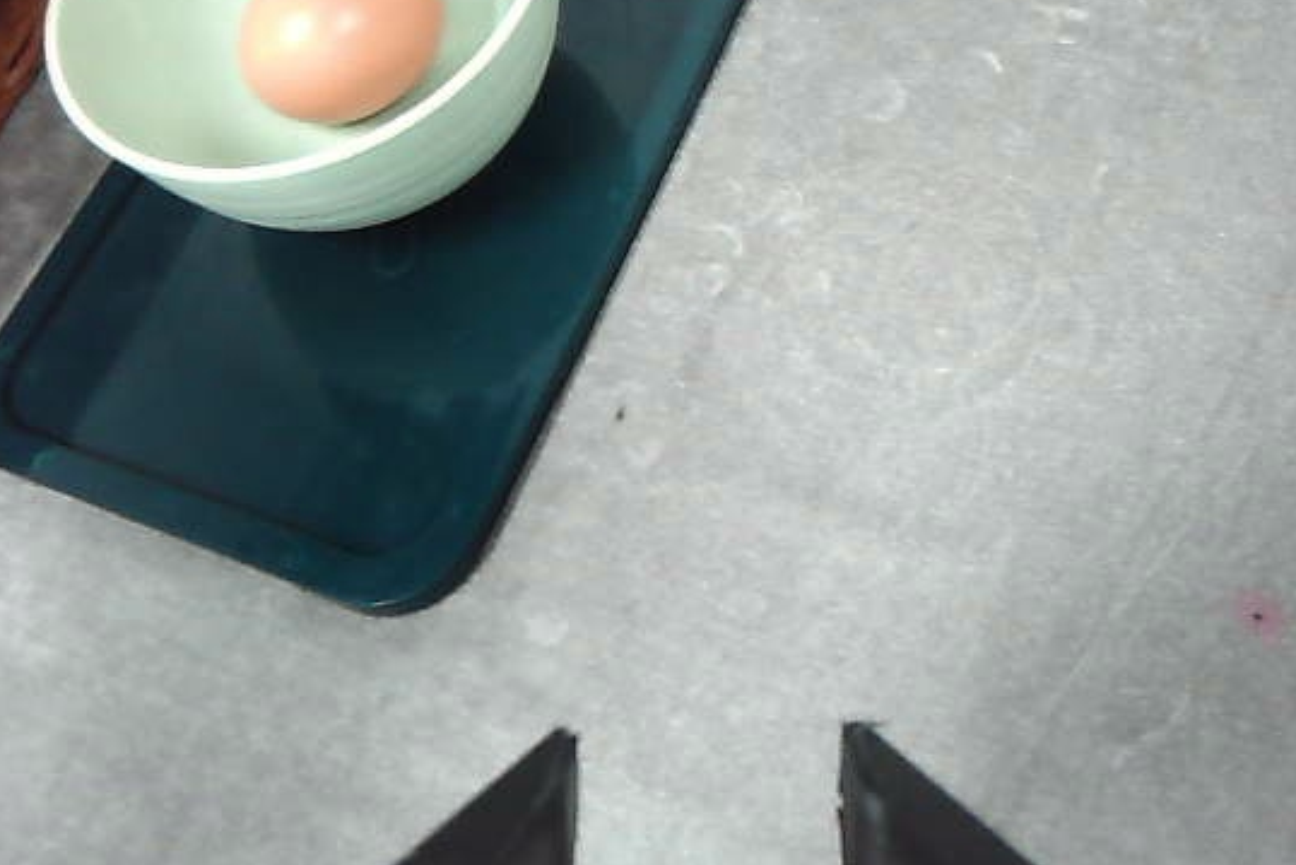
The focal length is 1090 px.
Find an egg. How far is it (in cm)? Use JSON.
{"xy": [343, 30], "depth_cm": 29.5}
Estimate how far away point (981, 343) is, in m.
0.277
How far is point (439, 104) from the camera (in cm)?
25.1
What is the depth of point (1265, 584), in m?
0.246
